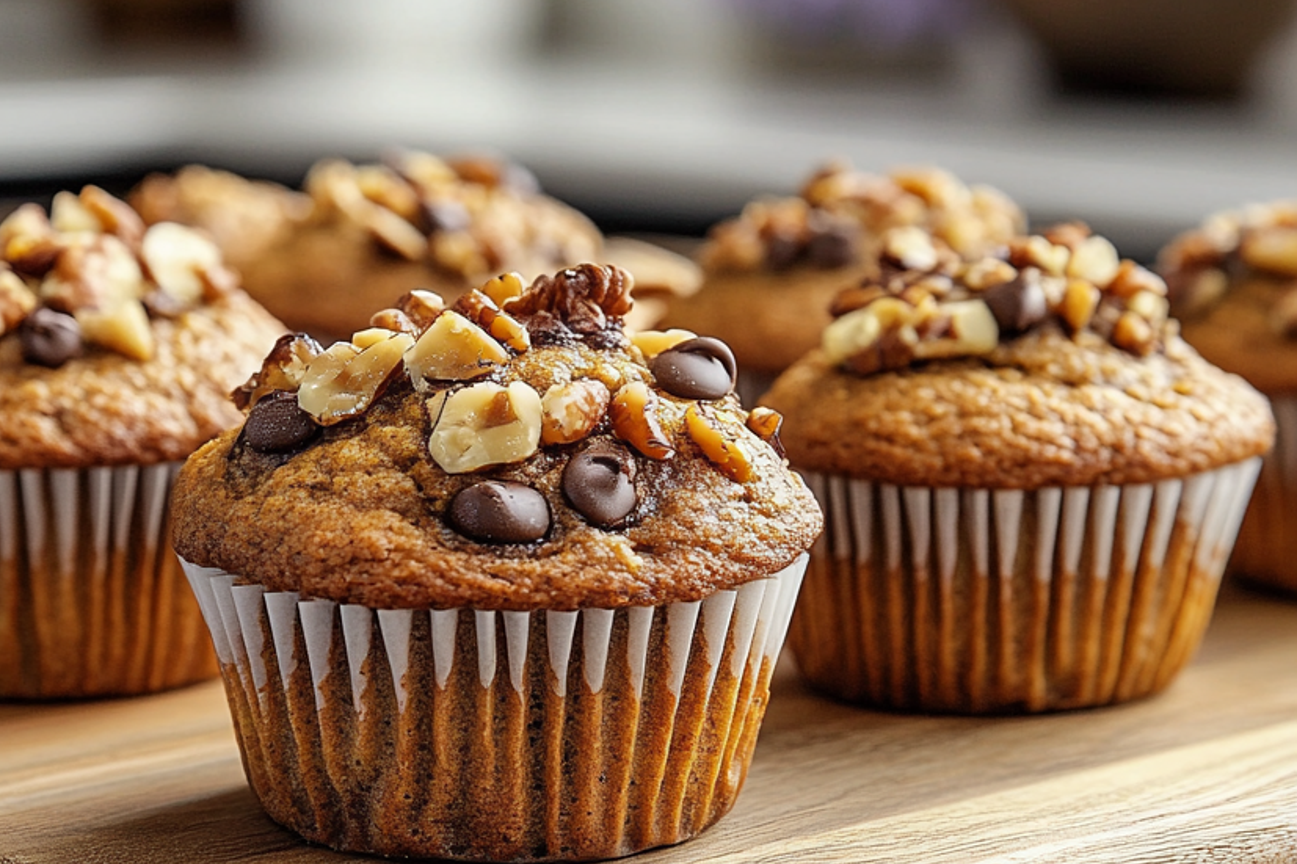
Estimate how far the chocolate chip @ (501, 513) lies from the fluted paper cupcake liner @ (496, 720) in the physical scene. A rough figure will do. -> 1 inch.
Estimate how far the point at (659, 303) lies from the muffin @ (497, 579) in the physical scene. A rough figure will do. -> 7 inches.
Estimate how far the point at (102, 265) lies from the walnut piece @ (485, 425) in the physical scene. A rough figure will do. -> 4 inches.
